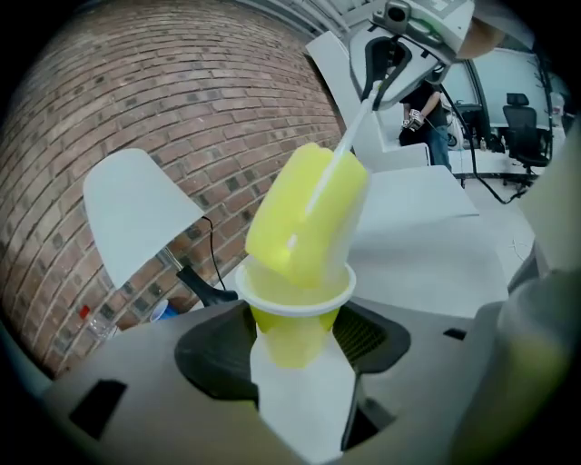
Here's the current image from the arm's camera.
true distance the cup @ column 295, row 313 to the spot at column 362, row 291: 18.6 cm
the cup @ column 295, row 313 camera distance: 5.1 cm
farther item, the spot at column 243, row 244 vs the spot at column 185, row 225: the spot at column 243, row 244
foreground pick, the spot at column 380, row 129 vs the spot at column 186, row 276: the spot at column 186, row 276
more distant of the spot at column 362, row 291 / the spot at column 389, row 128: the spot at column 389, row 128
